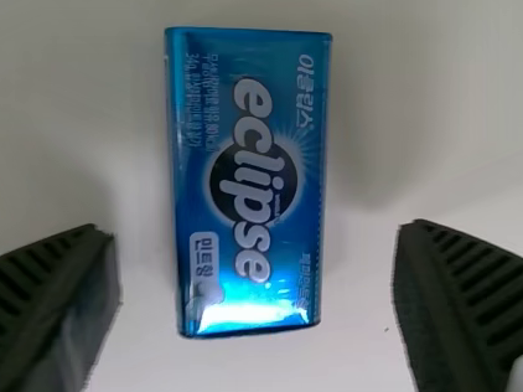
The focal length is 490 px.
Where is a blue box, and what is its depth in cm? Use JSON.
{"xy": [246, 88], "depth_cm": 10.6}
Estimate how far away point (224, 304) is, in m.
0.12
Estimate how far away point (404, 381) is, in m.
0.16
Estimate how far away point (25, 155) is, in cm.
11.5
